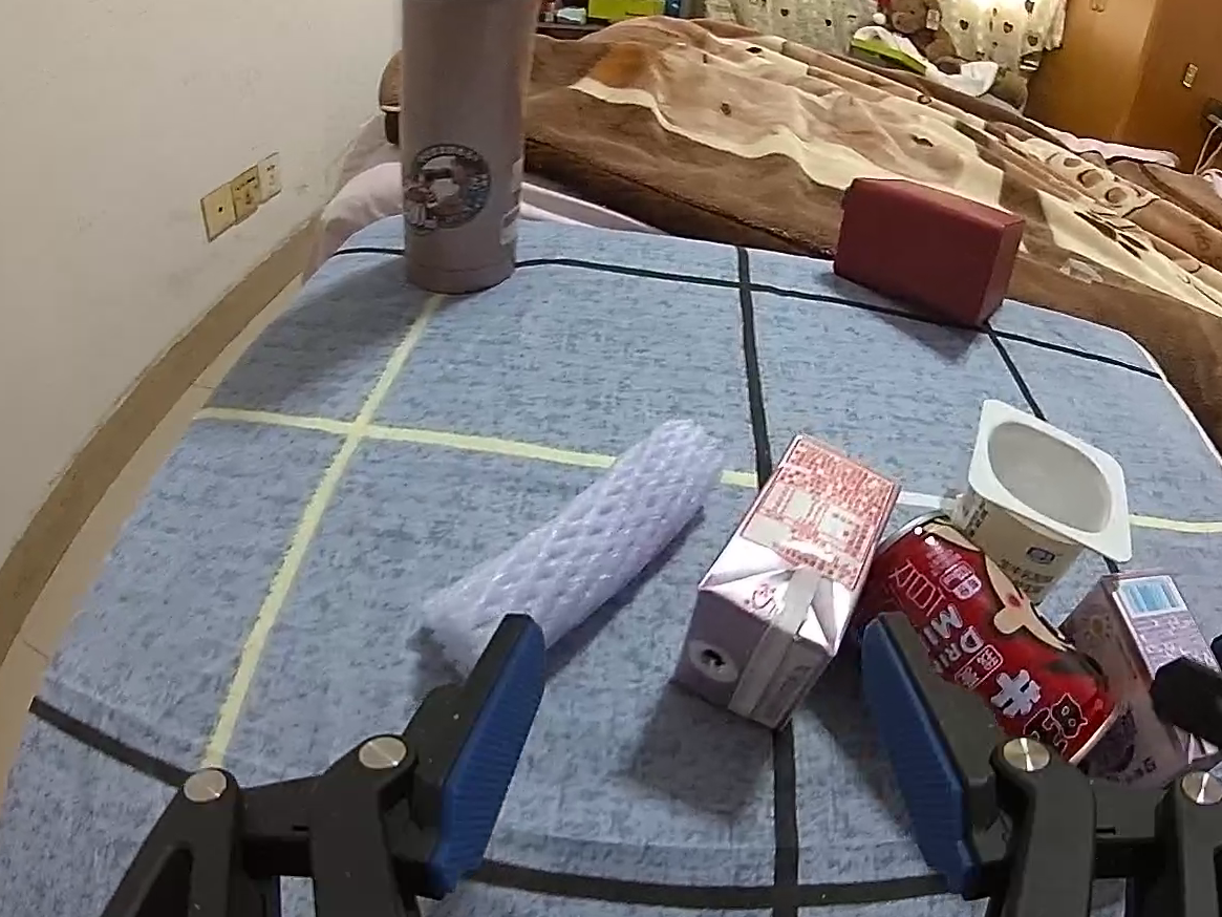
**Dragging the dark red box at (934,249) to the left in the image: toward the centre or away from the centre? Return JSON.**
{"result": "toward the centre"}

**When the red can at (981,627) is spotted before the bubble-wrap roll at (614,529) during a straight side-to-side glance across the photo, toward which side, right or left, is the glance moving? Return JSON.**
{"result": "left"}

